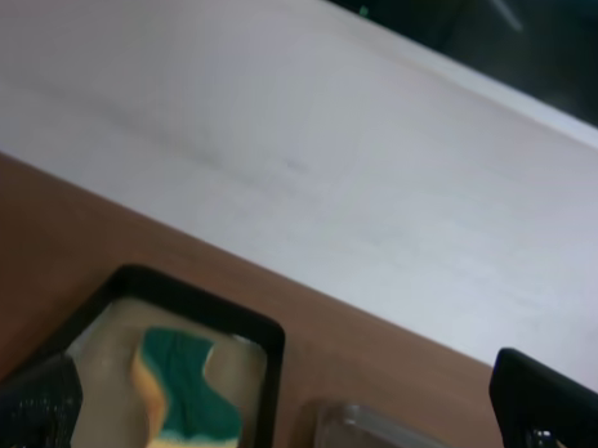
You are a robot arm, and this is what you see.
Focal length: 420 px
Would the gripper still be short of the sponge at (193, 417) after advancing 30 centimeters in the direction it points?
nope
The sponge at (193, 417) left of the gripper?
yep
